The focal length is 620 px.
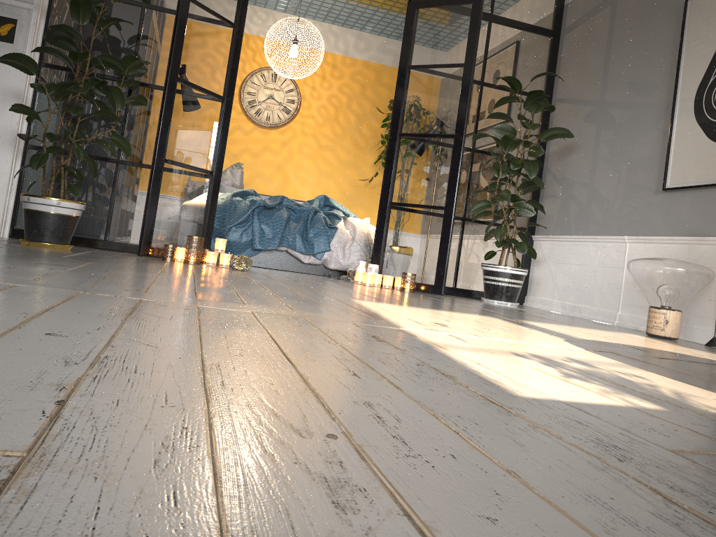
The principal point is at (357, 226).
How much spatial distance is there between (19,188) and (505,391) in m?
4.08

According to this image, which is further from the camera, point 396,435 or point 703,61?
point 703,61

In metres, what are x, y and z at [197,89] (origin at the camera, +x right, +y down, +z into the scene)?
(-1.12, -0.95, 4.31)

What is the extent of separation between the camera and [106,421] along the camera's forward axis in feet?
2.11

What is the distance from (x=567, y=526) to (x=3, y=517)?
0.44 m

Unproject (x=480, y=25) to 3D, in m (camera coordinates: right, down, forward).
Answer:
(0.92, -1.52, 4.69)

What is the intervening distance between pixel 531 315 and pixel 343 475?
343cm

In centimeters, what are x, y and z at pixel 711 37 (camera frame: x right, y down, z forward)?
(211, -112, 369)

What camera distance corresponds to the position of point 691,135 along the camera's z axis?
12.2ft

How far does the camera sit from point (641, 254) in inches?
158

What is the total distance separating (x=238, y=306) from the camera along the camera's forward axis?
1917mm

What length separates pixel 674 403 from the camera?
1.27m

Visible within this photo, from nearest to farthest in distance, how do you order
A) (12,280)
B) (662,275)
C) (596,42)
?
(12,280), (662,275), (596,42)

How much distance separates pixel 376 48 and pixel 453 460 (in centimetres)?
746

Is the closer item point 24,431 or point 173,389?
point 24,431

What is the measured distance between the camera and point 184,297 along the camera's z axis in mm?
1963

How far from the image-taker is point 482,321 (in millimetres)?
2741

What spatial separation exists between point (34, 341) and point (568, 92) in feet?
16.0

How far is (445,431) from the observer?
2.60ft

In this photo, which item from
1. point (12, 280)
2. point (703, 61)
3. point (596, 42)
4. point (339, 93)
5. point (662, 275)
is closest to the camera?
point (12, 280)

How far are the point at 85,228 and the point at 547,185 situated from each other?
11.9 ft

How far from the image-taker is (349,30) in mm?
7626

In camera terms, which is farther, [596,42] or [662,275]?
[596,42]
